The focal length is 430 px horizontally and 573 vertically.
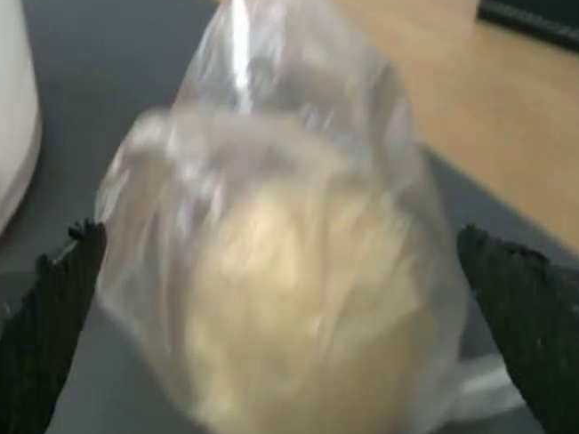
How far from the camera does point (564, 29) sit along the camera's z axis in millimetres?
261

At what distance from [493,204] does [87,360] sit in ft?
0.554

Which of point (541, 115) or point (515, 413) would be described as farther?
point (541, 115)

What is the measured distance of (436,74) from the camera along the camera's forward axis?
9.63 inches

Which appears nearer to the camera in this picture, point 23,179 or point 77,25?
point 23,179

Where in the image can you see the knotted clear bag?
[284, 309]

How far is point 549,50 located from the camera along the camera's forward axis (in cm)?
26.0

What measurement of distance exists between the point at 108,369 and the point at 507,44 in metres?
0.253

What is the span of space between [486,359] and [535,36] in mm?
184

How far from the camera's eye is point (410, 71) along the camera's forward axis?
24.6cm

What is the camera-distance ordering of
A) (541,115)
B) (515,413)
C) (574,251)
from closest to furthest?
(515,413) → (574,251) → (541,115)

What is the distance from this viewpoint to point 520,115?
0.740 ft

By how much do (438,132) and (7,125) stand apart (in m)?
0.199

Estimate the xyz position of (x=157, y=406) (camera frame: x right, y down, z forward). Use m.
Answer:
(-0.043, 0.047, 0.135)

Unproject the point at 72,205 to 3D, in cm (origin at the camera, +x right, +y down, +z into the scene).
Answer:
(-9.8, -0.4, 18.4)

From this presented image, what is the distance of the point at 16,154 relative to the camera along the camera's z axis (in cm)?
18.4

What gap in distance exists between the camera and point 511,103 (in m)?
0.231

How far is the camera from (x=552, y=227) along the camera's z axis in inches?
7.16
